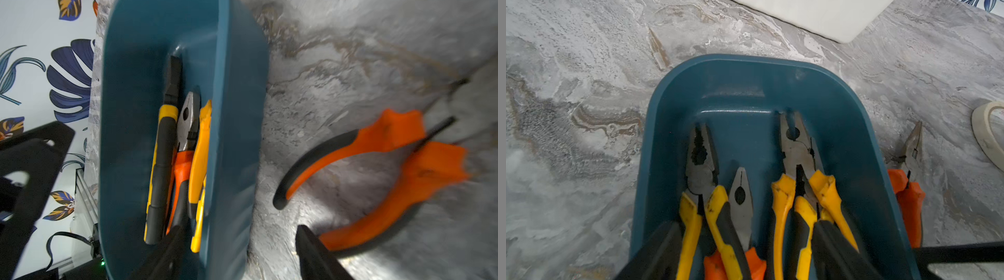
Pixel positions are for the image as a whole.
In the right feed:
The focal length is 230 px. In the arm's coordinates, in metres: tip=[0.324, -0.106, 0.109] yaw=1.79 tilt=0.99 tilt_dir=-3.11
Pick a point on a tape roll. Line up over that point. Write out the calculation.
Tape roll: at (990, 140)
Where the gripper would land: (719, 238)
Gap right in the image ≈ 0.333 m
Gap up in the image ≈ 0.098 m
Image right, in the arm's axes = (cos(yaw), sin(yaw)) = (cos(1.79), sin(1.79)) = (-0.217, 0.976)
Image up, in the arm's axes = (-sin(yaw), cos(yaw)) = (-0.976, -0.217)
Move = gap right · image right + gap up · image up = 0.333 · (-0.217, 0.976) + 0.098 · (-0.976, -0.217) = (-0.168, 0.304) m
New position = tip + move = (0.324, -0.106) + (-0.168, 0.304) = (0.156, 0.198) m
Distance to move = √((-0.168)² + 0.304²) = 0.347 m
Lined up before moving (within 0.02 m)? 0.347 ≥ 0.02, so no
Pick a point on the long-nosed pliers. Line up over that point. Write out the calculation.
Long-nosed pliers: at (909, 196)
Where the gripper would land: (719, 238)
Gap right in the image ≈ 0.156 m
Gap up in the image ≈ 0.028 m
Image right, in the arm's axes = (cos(yaw), sin(yaw)) = (cos(1.79), sin(1.79)) = (-0.217, 0.976)
Image up, in the arm's axes = (-sin(yaw), cos(yaw)) = (-0.976, -0.217)
Move = gap right · image right + gap up · image up = 0.156 · (-0.217, 0.976) + 0.028 · (-0.976, -0.217) = (-0.061, 0.146) m
New position = tip + move = (0.324, -0.106) + (-0.061, 0.146) = (0.263, 0.040) m
Distance to move = √((-0.061)² + 0.146²) = 0.158 m
Lined up before moving (within 0.02 m)? 0.158 ≥ 0.02, so no
